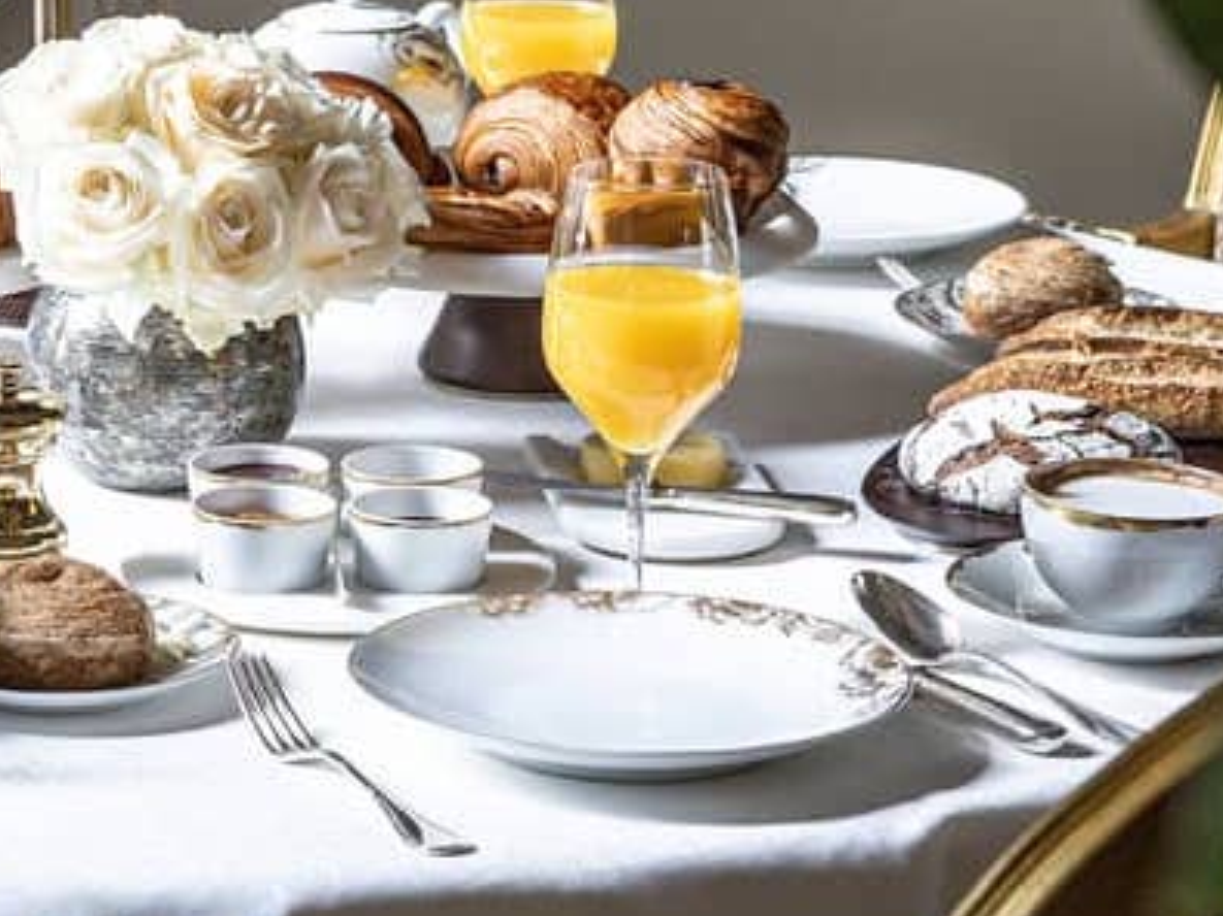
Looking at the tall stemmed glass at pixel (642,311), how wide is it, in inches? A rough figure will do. Close to 4 inches.
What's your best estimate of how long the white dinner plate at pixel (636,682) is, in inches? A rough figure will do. About 10 inches.
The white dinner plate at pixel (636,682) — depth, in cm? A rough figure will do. 271 centimetres, roughly.
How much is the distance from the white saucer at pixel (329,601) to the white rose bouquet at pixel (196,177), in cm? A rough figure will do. Roughly 22 centimetres.
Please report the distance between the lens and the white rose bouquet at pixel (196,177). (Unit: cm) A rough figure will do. 287 centimetres.
